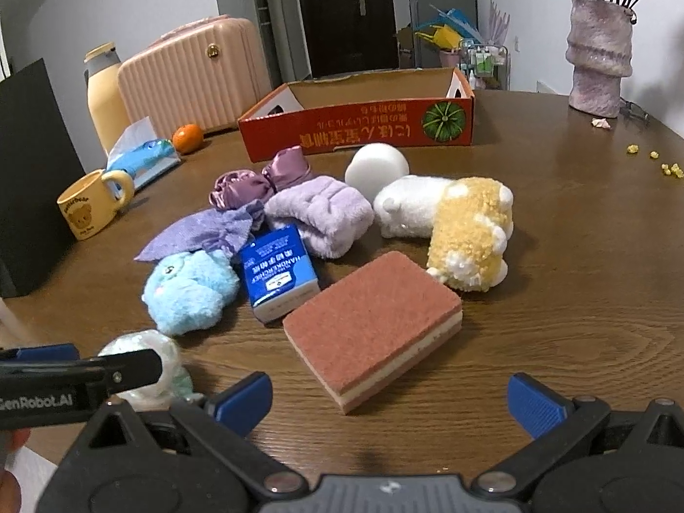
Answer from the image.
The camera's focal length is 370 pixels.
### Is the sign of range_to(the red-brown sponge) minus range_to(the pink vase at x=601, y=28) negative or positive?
negative

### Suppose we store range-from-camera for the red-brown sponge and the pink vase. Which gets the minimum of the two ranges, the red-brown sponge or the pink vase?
the red-brown sponge

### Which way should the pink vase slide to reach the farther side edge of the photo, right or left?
left

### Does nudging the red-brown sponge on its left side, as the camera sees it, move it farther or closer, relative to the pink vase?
closer

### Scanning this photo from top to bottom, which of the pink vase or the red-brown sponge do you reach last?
the red-brown sponge

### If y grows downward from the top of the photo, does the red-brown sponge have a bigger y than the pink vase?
yes

